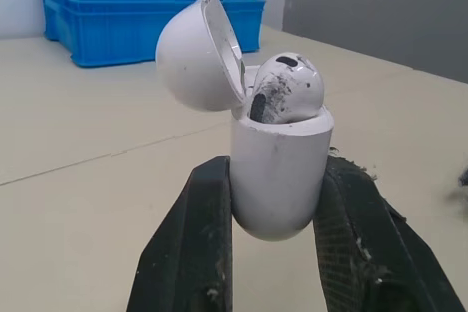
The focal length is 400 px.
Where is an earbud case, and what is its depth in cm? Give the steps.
Pixel: (279, 166)
Endpoints: (196, 1), (311, 219)
Size in pixels = √((311 − 196)² + (219 − 1)²) = 246 px
Physical size ≈ 4.9 cm
Depth = focal length × physical size ÷ size in pixels = 400 × 4.9 ÷ 246 = 8.0 cm
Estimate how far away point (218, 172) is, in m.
0.08
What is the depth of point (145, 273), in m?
0.06
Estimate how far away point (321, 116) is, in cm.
7.6
